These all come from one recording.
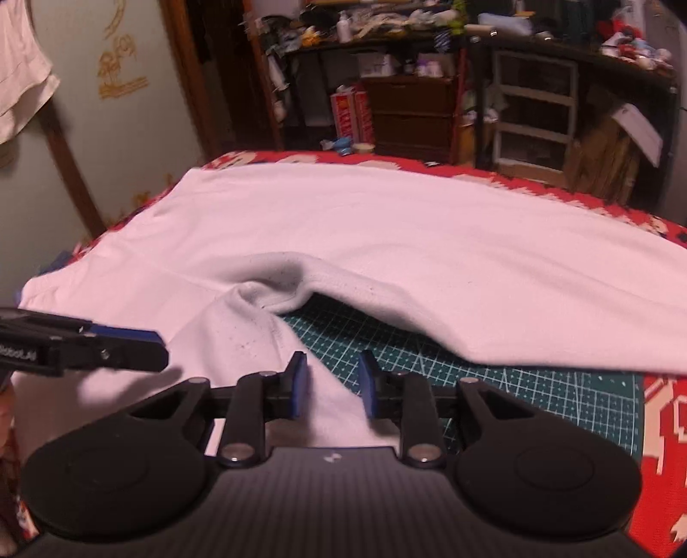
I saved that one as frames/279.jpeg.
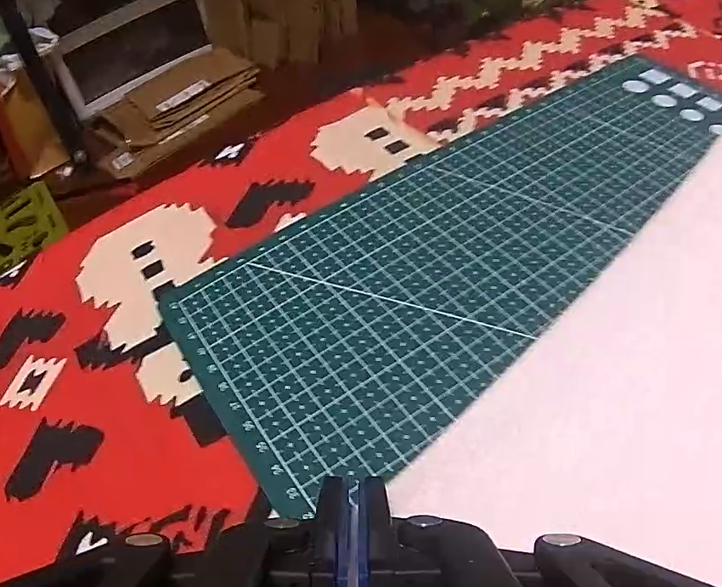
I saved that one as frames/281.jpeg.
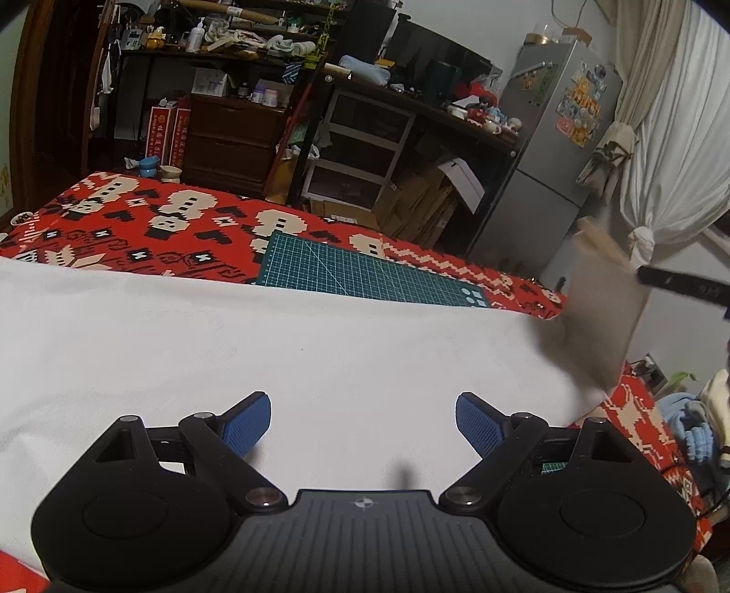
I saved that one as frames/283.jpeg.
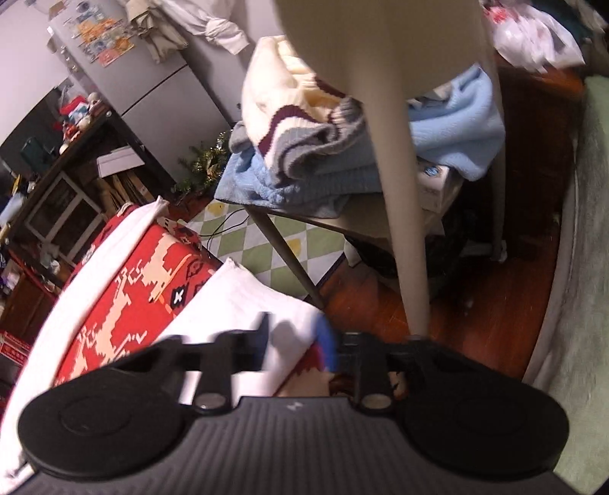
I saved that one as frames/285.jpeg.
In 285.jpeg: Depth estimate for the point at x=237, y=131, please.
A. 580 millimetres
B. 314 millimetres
B
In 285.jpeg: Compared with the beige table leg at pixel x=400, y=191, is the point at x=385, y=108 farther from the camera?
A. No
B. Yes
A
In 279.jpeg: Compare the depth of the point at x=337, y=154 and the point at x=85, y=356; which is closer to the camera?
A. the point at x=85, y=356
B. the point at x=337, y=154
A
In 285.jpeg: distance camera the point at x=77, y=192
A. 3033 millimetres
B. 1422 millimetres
B
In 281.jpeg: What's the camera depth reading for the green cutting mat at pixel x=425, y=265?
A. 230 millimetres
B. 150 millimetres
A
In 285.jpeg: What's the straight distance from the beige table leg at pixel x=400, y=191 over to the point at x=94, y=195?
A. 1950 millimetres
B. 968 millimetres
A
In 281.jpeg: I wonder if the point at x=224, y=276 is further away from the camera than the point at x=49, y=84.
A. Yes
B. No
B
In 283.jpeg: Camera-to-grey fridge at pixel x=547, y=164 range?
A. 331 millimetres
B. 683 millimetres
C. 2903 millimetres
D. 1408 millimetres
D
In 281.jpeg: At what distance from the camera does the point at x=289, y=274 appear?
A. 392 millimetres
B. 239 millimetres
B
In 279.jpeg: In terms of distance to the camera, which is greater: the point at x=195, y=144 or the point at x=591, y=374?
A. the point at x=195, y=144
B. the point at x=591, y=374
A
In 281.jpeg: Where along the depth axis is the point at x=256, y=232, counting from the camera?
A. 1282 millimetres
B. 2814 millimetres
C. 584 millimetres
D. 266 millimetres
D
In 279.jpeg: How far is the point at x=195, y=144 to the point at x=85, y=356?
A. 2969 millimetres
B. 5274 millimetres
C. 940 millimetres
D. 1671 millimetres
D
